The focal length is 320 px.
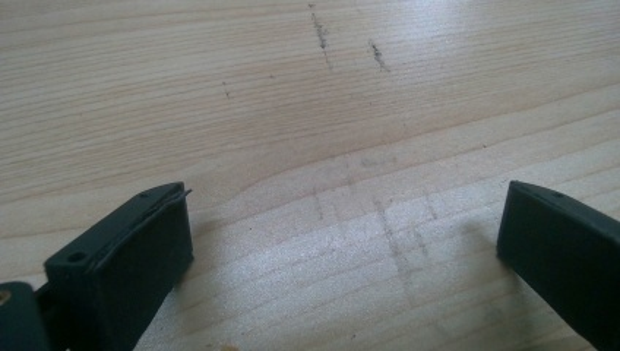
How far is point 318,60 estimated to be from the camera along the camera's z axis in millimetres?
134

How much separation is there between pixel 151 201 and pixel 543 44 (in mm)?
165

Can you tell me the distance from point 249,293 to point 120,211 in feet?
0.15

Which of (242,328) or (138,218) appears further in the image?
(242,328)

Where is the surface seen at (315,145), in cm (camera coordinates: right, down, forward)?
(0.2, -1.1, 11.7)

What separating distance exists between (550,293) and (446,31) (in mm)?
115

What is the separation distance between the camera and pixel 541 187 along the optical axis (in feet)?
0.25

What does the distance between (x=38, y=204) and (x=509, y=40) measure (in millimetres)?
196

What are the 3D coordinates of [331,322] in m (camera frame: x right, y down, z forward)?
(0.006, 0.043, 0.093)

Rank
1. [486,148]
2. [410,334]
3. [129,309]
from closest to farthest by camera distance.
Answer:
[129,309] < [410,334] < [486,148]

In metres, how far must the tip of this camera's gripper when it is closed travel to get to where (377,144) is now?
0.03

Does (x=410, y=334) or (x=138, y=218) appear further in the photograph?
(x=410, y=334)

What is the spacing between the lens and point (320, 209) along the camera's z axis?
0.351ft

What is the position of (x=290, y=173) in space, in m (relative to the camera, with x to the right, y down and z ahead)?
(-0.007, -0.001, 0.112)

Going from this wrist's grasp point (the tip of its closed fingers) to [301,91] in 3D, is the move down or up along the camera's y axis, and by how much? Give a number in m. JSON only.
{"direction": "up", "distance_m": 0.041}

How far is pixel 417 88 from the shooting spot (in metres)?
0.13

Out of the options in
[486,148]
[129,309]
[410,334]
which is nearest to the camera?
[129,309]

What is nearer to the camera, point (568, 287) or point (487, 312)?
point (568, 287)

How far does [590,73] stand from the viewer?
0.13 metres

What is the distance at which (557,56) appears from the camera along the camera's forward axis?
0.441 feet

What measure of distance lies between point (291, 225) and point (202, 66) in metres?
0.08

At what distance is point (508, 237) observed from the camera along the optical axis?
0.09 metres

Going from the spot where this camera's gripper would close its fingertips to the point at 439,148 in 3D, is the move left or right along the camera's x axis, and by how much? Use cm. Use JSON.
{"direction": "right", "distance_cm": 3.8}

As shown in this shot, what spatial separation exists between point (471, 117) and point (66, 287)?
0.13 metres

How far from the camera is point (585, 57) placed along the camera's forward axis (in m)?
0.13

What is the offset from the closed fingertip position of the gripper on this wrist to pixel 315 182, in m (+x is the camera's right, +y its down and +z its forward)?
(-0.008, -0.005, -0.003)

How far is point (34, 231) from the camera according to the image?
104 millimetres
